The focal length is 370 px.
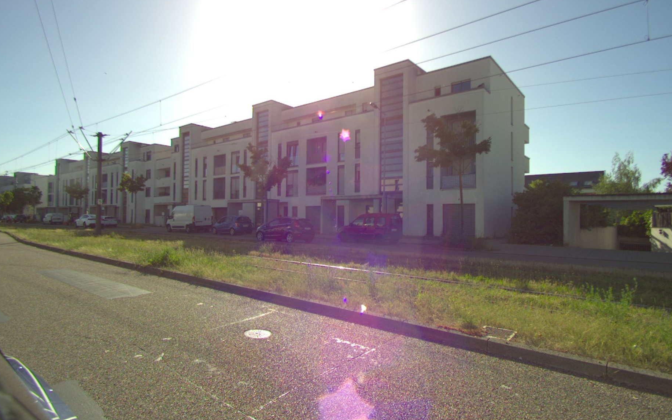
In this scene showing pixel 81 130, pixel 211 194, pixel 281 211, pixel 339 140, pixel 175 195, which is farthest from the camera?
pixel 175 195

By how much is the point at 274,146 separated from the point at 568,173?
184ft

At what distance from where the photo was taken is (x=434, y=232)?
86.1 feet

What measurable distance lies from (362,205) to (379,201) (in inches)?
110

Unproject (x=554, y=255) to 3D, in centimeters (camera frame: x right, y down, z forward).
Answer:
(918, 186, 1558)

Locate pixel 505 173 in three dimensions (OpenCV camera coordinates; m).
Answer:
(13.11, -2.71, 28.44)

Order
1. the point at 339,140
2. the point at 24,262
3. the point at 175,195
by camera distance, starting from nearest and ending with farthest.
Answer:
the point at 24,262, the point at 339,140, the point at 175,195

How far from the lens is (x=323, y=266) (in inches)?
432

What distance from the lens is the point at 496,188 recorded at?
26.3 metres

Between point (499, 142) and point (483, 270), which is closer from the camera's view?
point (483, 270)

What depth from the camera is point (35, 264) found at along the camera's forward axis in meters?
10.6

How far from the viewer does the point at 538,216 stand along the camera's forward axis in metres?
20.5

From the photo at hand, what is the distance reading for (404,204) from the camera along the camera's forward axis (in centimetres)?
2769

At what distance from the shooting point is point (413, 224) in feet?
89.6

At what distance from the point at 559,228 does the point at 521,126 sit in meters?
16.3

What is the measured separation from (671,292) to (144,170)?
63.7 meters

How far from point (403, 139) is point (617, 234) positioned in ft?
73.6

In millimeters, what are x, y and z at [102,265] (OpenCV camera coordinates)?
(-6593, 1507, 10213)

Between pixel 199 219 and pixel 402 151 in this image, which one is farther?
pixel 199 219

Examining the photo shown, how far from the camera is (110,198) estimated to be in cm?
6232

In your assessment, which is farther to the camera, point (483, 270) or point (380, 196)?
point (380, 196)

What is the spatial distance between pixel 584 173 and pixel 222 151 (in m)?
60.8

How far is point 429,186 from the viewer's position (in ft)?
87.4
